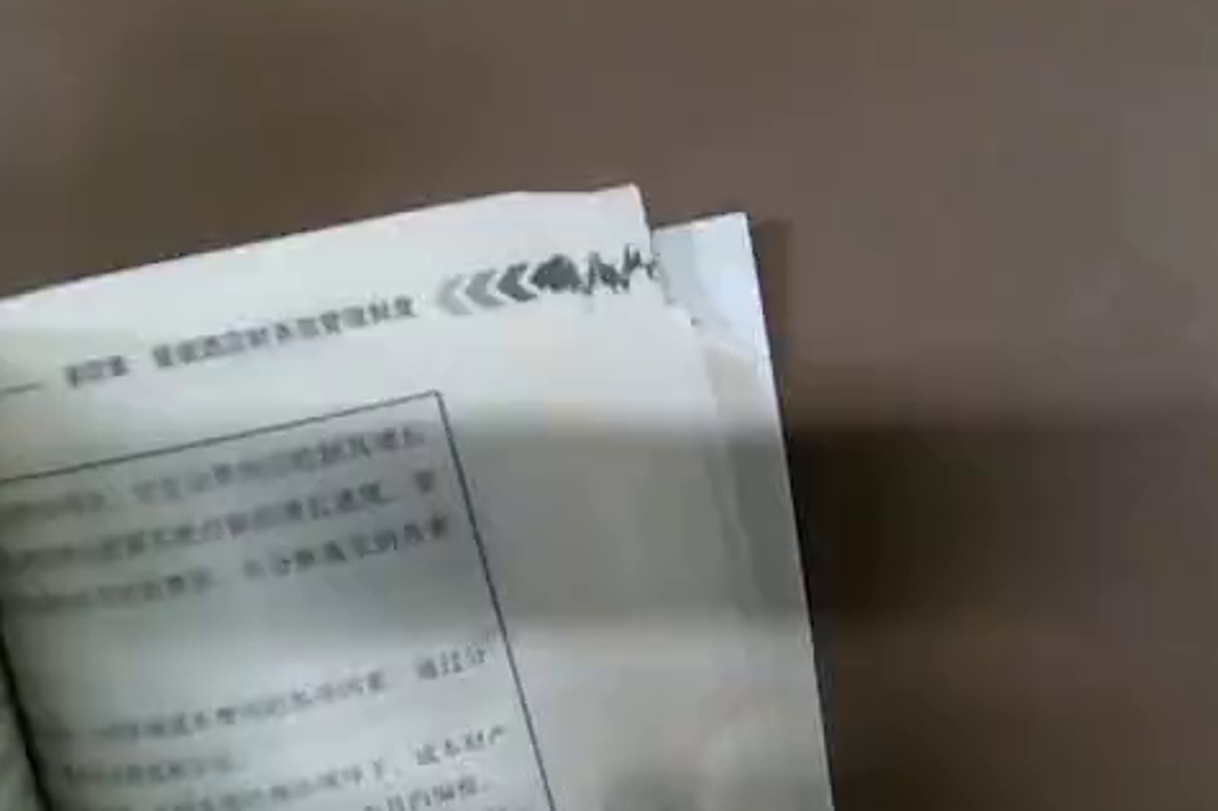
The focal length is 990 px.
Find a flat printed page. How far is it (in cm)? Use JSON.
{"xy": [356, 622], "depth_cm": 15.0}
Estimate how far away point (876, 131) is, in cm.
14.0
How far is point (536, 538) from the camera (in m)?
0.148
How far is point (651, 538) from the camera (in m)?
0.148
